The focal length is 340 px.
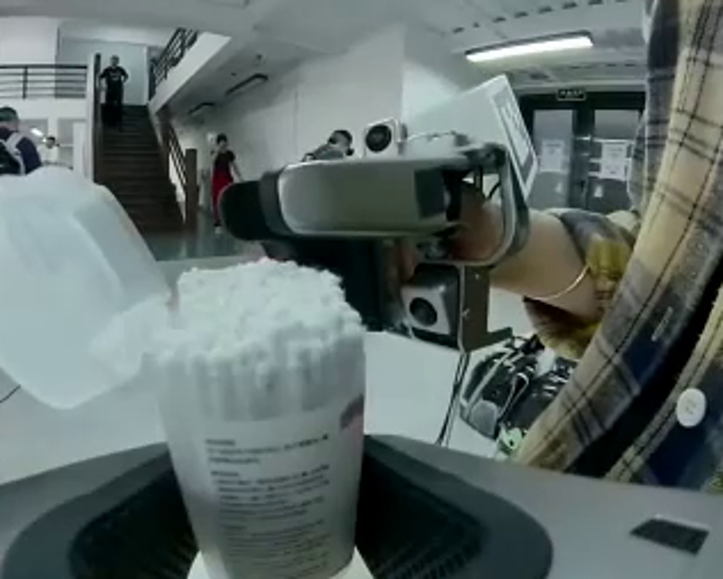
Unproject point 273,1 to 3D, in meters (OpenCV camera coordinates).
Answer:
(-0.606, -2.438, 2.320)

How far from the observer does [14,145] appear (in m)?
1.334

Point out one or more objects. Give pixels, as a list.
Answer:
- container [266,468]

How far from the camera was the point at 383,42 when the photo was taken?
3.109 meters

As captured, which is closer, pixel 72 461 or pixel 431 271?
pixel 431 271

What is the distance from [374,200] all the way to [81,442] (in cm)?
166.4

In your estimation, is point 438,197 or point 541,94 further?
point 541,94

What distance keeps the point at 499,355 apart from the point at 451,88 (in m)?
3.150

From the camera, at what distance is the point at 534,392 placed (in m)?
1.505

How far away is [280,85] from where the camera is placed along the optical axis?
169.38 inches

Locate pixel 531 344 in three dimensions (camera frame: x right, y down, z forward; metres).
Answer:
(0.869, 0.277, 1.759)

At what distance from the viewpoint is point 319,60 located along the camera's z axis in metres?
3.746

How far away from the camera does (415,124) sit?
20.5 centimetres

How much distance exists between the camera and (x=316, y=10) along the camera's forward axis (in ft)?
9.040

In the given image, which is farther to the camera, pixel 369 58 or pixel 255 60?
pixel 255 60

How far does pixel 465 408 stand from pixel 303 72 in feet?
13.848

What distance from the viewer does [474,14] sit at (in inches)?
110.62

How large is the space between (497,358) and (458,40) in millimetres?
3384
